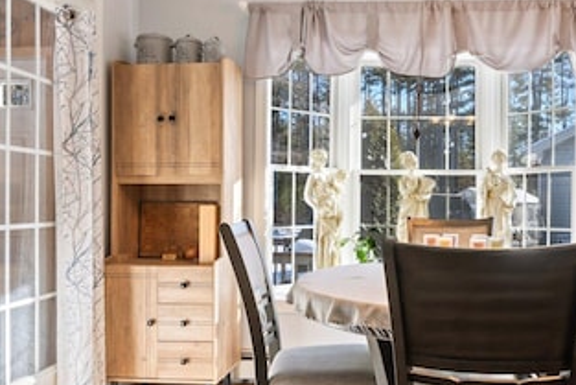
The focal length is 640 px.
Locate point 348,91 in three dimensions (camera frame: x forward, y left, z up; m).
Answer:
(3.76, -0.37, 0.60)

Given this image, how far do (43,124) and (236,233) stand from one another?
1.24 meters

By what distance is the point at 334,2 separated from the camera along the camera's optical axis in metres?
3.53

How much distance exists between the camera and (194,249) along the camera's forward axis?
3527 mm

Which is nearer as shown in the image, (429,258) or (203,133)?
(429,258)

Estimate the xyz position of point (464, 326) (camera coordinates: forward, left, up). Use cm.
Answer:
(141, -40, -30)

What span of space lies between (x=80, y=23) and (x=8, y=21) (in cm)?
36

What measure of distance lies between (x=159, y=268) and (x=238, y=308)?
1.90 ft

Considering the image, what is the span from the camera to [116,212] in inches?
136

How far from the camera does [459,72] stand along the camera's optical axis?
144 inches

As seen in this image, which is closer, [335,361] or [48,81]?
[335,361]

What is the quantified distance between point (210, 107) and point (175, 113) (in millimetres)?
185

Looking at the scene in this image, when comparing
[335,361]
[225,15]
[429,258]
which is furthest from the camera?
[225,15]

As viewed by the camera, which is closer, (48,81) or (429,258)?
(429,258)

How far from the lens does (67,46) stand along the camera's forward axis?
9.67 ft

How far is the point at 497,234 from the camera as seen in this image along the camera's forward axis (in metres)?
3.28

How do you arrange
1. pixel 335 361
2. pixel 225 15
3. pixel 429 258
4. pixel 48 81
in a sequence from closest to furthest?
pixel 429 258, pixel 335 361, pixel 48 81, pixel 225 15

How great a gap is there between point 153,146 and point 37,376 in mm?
1191

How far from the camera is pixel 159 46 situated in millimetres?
3480

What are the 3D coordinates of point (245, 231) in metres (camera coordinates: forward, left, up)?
(2.35, 0.15, -0.14)

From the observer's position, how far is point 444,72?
3385 mm

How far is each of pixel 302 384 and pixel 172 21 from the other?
2422 millimetres

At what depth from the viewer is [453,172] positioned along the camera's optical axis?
367cm
